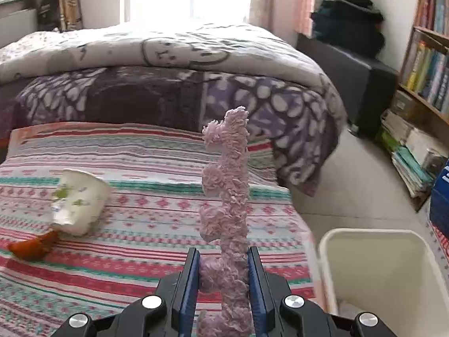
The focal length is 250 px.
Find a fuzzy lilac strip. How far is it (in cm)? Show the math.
Location: (226, 180)
Edges: (200, 227), (247, 227)
Span in pixels = 247 - 200 = 47 px
Actual span ≈ 2.5 cm
Depth = focal length × actual span / span in pixels = 250 × 2.5 / 47 = 13.3 cm
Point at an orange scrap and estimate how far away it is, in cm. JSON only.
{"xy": [30, 249], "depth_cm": 22.7}
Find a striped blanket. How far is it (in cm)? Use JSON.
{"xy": [149, 275], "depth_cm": 24.7}
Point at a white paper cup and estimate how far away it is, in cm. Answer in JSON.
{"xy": [79, 201], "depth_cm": 26.6}
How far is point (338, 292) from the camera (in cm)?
41.3
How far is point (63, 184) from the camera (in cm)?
27.0
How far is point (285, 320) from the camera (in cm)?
7.2
